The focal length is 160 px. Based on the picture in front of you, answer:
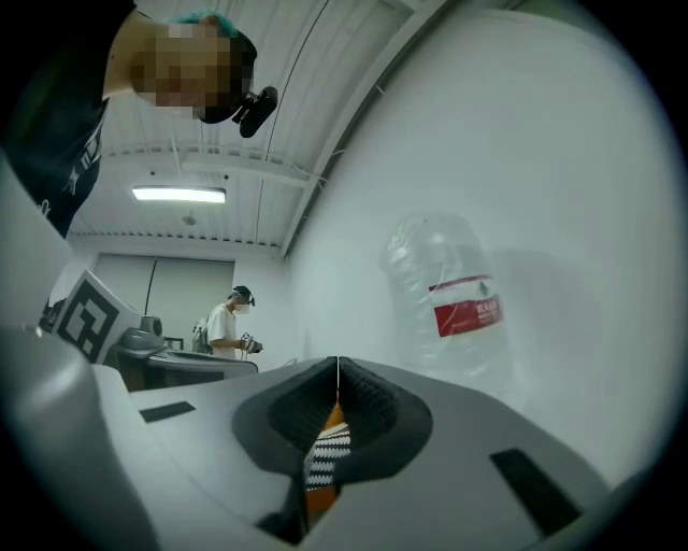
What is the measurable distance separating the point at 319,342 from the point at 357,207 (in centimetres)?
123.8

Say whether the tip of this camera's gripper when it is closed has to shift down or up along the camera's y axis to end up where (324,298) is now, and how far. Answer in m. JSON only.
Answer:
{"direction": "down", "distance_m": 0.147}

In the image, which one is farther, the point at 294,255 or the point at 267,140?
the point at 294,255

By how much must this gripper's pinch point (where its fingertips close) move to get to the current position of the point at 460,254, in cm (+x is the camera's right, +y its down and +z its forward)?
(24.0, -9.7, 17.6)

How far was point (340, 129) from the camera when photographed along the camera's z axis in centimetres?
112.3

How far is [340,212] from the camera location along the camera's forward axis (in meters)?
1.32

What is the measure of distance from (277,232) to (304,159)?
1487 mm

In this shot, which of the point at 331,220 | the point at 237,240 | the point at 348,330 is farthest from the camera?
the point at 237,240

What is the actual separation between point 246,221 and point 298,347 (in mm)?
2102

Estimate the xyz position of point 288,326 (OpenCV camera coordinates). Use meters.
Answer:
(-0.947, 0.858, 2.641)

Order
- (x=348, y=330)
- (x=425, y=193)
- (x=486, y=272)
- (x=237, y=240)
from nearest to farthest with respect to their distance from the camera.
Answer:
(x=486, y=272)
(x=425, y=193)
(x=348, y=330)
(x=237, y=240)

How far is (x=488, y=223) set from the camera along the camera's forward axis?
0.40m

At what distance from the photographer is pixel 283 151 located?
54.91 inches

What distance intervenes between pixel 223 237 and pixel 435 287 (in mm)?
3387

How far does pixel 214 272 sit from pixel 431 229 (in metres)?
3.49

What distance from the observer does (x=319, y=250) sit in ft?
5.44

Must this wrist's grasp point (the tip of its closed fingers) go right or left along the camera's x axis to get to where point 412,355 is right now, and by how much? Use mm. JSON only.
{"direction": "right", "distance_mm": 155}

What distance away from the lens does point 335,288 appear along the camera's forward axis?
1.27m

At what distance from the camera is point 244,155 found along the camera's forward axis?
132.3 centimetres

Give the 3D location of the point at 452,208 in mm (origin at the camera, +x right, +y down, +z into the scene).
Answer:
(399, -253, 509)

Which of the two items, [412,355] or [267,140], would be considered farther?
[267,140]

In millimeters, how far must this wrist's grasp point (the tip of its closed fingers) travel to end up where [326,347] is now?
1373

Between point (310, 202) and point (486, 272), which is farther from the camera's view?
point (310, 202)

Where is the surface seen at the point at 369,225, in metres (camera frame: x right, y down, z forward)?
(0.154, -0.310, 0.951)

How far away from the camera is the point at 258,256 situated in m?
2.92

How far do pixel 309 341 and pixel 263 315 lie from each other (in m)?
1.23

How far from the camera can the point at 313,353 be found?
5.335ft
